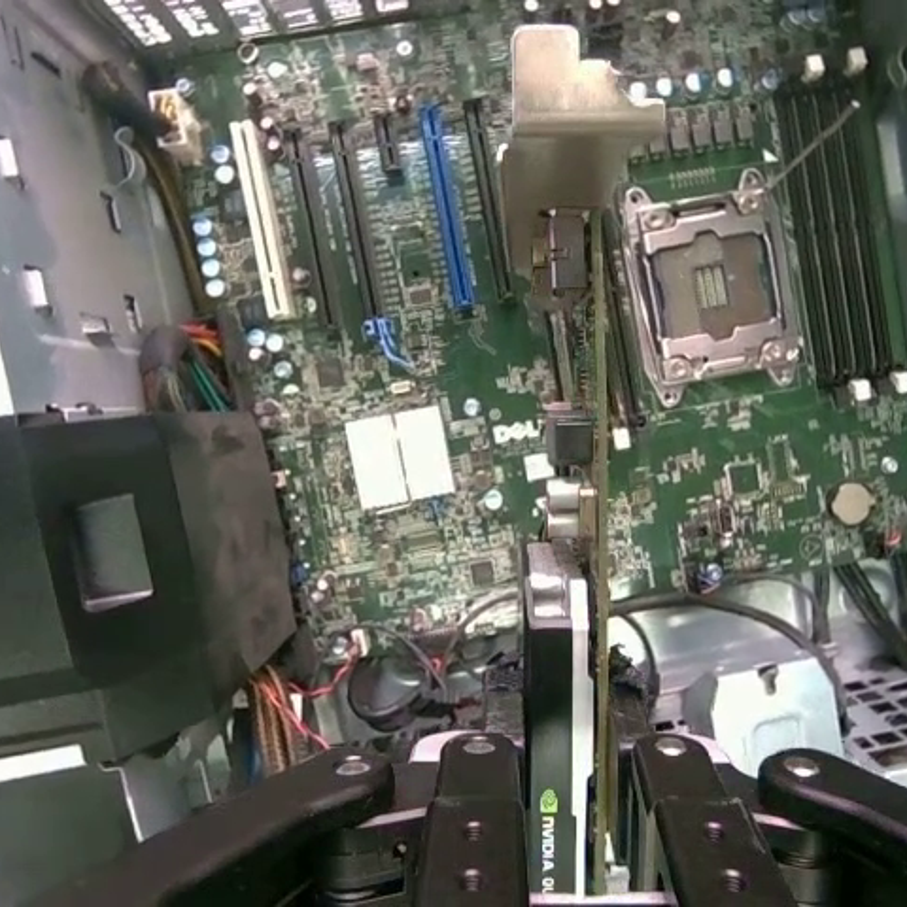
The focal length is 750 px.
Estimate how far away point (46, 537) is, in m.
0.199
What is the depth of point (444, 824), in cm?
8.6
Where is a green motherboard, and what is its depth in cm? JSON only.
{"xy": [726, 477], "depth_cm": 35.8}
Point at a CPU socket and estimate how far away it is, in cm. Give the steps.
Pixel: (705, 259)
Opposite edges: (696, 200), (725, 375)
Size in pixels = sqrt((725 - 696)**2 + (375 - 200)**2) = 177 px
Real size ~ 8.3 cm
Distance from the camera = focal length * real size / size in pixels = 750 * 8.3 / 177 = 35.2 cm
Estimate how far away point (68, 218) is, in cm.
24.7
